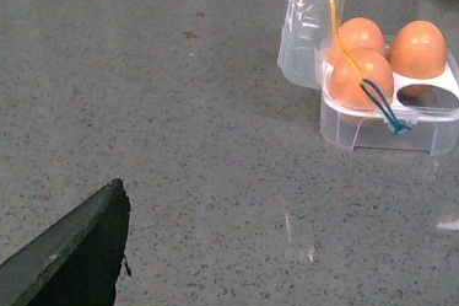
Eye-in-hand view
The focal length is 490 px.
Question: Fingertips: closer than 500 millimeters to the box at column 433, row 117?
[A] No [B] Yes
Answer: B

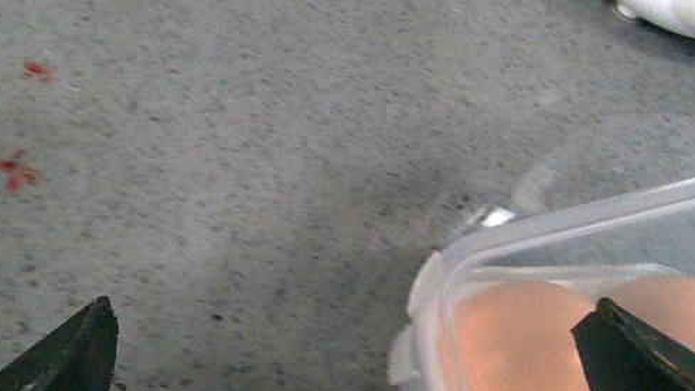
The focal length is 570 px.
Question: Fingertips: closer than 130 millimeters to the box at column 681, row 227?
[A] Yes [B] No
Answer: B

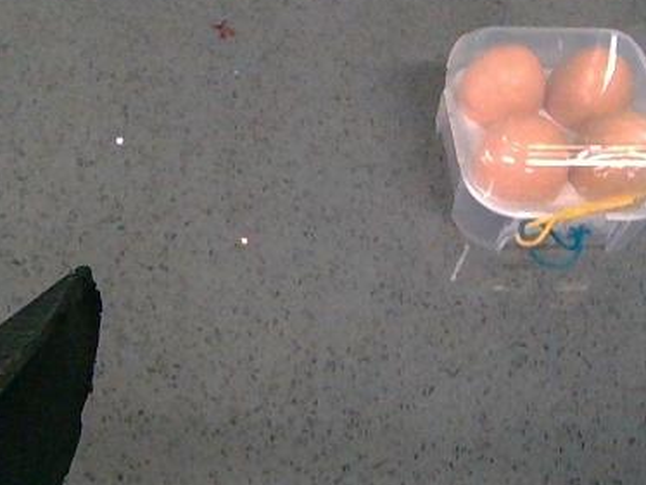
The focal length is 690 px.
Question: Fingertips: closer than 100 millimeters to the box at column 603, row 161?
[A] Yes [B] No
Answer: B

